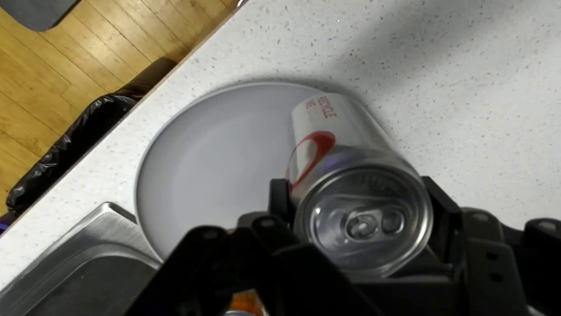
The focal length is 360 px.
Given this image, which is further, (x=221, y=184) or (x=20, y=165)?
(x=20, y=165)

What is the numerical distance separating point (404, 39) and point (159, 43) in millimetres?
962

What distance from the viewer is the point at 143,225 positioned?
0.37 meters

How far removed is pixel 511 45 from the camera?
1.097ft

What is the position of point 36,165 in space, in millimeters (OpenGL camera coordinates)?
(-486, -16, -731)

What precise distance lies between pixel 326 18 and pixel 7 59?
46.61 inches

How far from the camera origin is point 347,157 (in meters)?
0.14

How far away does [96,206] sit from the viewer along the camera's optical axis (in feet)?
1.22

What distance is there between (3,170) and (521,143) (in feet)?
4.93

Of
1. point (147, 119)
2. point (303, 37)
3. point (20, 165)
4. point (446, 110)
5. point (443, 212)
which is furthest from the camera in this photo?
point (20, 165)

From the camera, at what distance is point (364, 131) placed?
16.7 centimetres

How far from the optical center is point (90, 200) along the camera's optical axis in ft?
1.21

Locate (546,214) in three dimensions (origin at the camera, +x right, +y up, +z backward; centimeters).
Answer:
(32.4, -6.9, -43.9)

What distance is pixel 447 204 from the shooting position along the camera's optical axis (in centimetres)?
14.0

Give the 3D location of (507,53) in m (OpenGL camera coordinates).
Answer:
(0.212, 0.097, -0.338)

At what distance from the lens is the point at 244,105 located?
13.00 inches

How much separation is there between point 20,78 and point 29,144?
22.6 centimetres

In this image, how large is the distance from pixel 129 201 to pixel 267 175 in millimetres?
144

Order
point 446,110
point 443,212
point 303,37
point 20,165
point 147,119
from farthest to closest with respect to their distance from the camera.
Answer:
point 20,165
point 446,110
point 147,119
point 303,37
point 443,212

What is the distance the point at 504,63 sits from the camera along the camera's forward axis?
34.2 cm

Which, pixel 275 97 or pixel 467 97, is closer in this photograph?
pixel 275 97

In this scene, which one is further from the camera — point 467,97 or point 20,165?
point 20,165
